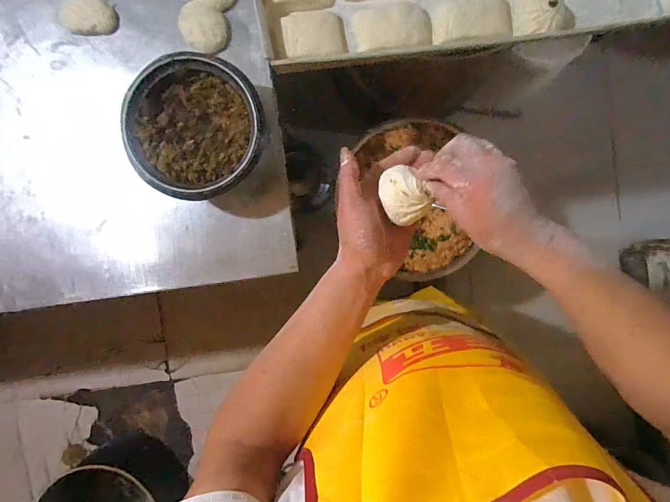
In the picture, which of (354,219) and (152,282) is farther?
(152,282)

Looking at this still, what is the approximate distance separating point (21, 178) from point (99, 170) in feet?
0.425

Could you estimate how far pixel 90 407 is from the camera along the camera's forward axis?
151.6 cm

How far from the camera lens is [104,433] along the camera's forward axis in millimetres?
1500

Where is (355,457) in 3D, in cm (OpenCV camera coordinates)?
(1.7, 15.7, 27.2)

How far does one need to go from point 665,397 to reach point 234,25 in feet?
2.365

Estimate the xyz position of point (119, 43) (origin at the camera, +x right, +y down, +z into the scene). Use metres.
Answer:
(-0.337, -0.327, 0.595)

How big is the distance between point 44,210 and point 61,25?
29.1 centimetres

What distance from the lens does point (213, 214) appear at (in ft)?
1.956

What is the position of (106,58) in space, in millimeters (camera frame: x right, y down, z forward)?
(-355, -302, 593)

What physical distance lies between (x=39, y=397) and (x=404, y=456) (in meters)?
1.783

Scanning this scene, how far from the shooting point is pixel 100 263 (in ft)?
2.042

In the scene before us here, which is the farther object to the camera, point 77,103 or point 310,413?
point 77,103

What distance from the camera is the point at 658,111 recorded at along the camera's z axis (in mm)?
1779

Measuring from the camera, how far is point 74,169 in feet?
1.985

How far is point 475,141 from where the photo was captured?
324 millimetres

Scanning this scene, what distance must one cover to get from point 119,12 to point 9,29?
6.68 inches

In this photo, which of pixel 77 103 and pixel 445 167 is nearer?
pixel 445 167

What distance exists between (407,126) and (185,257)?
57.1 cm

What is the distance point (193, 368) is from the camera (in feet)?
4.756

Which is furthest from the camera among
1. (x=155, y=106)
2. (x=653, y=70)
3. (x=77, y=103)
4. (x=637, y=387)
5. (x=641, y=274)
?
(x=653, y=70)

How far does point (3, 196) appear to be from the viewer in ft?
2.016

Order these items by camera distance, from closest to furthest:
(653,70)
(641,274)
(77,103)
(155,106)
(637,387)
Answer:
(637,387) < (155,106) < (77,103) < (641,274) < (653,70)
